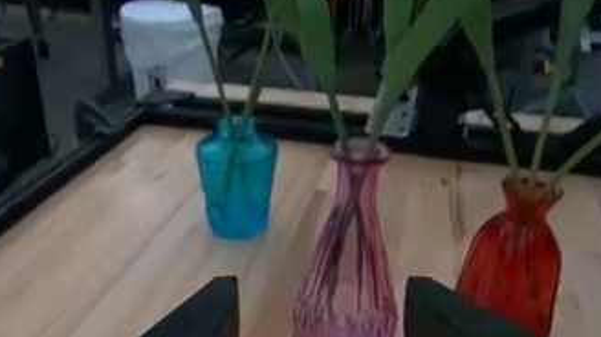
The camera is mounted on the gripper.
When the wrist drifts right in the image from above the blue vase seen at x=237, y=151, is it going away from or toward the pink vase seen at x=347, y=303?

toward

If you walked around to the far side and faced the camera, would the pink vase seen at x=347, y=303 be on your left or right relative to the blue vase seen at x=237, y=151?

left

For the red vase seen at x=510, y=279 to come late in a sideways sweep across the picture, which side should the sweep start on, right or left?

left

